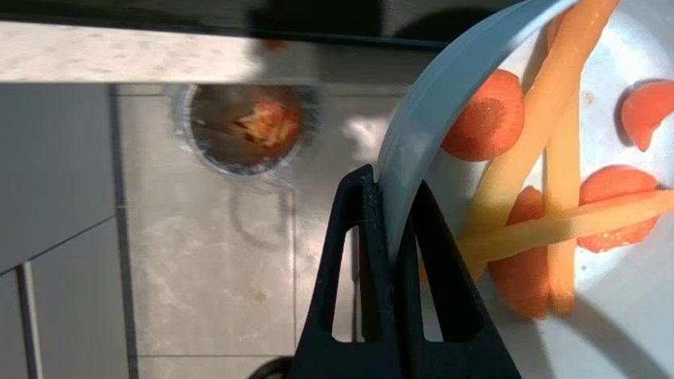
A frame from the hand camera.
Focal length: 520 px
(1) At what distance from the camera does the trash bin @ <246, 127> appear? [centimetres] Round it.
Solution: 95 cm
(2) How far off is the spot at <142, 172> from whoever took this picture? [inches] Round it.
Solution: 44 in
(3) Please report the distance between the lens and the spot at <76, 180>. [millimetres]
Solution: 874 mm
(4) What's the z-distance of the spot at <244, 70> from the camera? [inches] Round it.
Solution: 12 in
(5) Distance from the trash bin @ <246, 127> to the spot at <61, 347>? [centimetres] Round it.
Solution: 48 cm
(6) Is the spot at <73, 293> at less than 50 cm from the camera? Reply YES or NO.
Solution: NO
